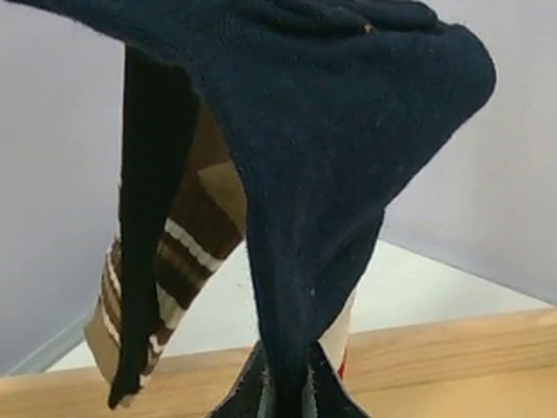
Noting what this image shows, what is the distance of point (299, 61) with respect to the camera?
0.14 meters

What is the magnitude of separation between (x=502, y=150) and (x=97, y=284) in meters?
0.39

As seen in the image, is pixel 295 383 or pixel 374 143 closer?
pixel 295 383

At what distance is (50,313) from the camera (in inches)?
25.22

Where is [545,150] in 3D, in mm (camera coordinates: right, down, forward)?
(208, -45, 540)

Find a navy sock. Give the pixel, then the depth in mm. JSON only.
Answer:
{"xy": [302, 83], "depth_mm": 134}

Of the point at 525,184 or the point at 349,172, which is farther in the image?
the point at 525,184

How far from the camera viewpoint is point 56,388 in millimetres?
471

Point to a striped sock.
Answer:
(186,234)

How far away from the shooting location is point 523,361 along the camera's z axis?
1.663ft

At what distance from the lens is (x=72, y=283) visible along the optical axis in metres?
0.65

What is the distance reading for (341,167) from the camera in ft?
0.45

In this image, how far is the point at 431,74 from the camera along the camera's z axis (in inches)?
5.86

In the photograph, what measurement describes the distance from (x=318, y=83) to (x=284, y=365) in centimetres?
5.4

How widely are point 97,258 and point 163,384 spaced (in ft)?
0.73

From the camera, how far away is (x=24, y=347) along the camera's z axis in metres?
0.62

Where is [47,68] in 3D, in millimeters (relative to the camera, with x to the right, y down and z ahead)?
(-183, -110, 566)

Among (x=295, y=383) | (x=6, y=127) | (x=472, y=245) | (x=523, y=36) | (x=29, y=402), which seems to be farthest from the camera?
(x=472, y=245)
